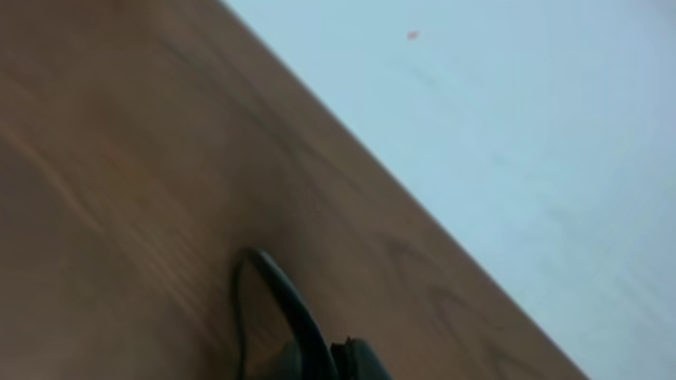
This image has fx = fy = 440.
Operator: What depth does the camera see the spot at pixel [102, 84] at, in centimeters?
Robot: 47.7 cm
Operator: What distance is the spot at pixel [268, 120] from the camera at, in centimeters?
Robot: 57.8 cm
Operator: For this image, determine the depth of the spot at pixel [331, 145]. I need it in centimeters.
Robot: 61.5 cm
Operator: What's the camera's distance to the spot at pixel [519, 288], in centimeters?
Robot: 62.4 cm
